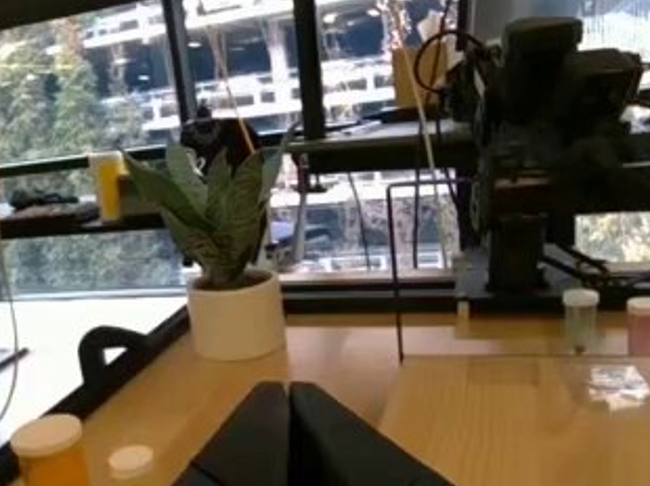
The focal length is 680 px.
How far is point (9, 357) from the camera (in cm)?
295.9
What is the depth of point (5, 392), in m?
2.61
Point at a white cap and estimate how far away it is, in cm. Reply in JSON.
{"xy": [49, 432], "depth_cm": 43.7}
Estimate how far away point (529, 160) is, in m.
0.52
